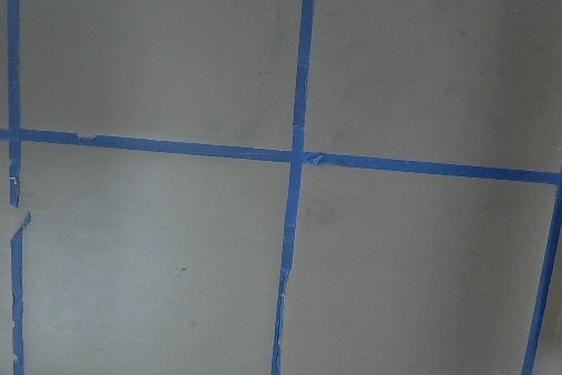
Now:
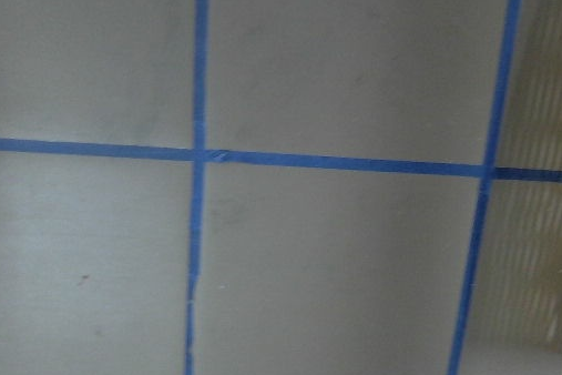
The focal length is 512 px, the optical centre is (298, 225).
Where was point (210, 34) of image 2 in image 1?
[315, 48]
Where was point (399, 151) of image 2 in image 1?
[483, 158]
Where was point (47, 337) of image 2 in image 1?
[143, 326]
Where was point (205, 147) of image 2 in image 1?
[303, 149]
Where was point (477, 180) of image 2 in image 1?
[555, 187]
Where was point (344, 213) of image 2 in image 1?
[429, 215]
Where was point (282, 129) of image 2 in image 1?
[375, 135]
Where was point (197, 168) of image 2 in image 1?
[295, 169]
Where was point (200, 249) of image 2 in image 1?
[292, 245]
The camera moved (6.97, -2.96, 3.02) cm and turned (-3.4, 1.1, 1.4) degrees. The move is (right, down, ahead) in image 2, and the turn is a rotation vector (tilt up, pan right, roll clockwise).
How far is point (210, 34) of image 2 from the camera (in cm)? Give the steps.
In image 1: (315, 48)
Lens distortion: small
Corrected for the turn = (315, 48) rotated by (3.4, -1.1, -1.4) degrees = (301, 13)
Parallax in x = 301 - 210 = 91 px
Pixels from centre = 301 - 298 = 3 px
Depth = (focal length * move right - pixels from centre * move ahead) / parallax = (512 * 6.97 - 3 * 3.02) / 91 = (3568.64 - 9.06) / 91 = 3559.58 / 91 = 39.1 cm
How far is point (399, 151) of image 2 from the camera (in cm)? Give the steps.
In image 1: (483, 158)
Lens distortion: small
Corrected for the turn = (483, 158) rotated by (3.4, -1.1, -1.4) degrees = (472, 123)
Parallax in x = 472 - 399 = 73 px
Pixels from centre = 472 - 298 = 174 px
Depth = (focal length * move right - pixels from centre * move ahead) / parallax = (512 * 6.97 - 174 * 3.02) / 73 = (3568.64 - 525.48) / 73 = 3043.16 / 73 = 41.7 cm
